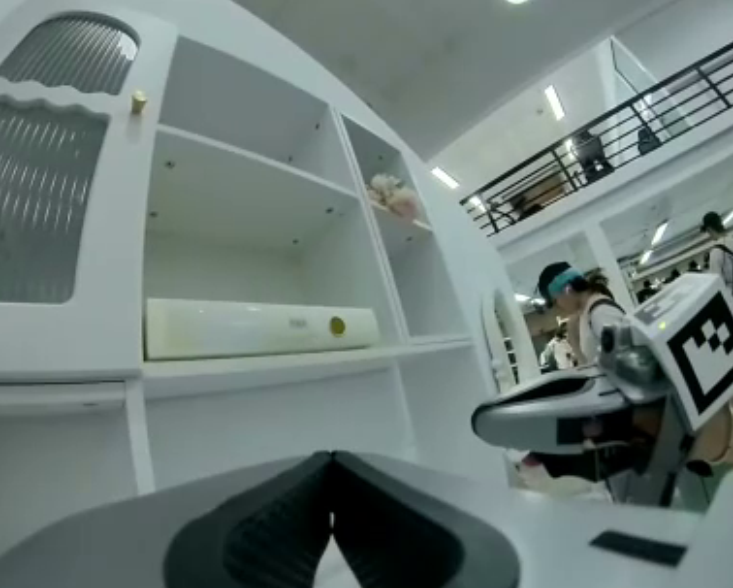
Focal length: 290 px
What depth does the camera see the surface at (208, 286) at in cm? 50.2 centimeters
I need to know which is nearer the camera, the surface at (72, 350) or the surface at (200, 470). The surface at (72, 350)
Does the surface at (540, 193) lie beyond 600 centimeters of the camera? Return a boolean. False
Estimate the distance that separates the surface at (210, 439) and the surface at (208, 286). Answer in cm. 27.8 centimeters
Along the viewing direction, how far away is the surface at (210, 439) in cm? 40.0 centimeters
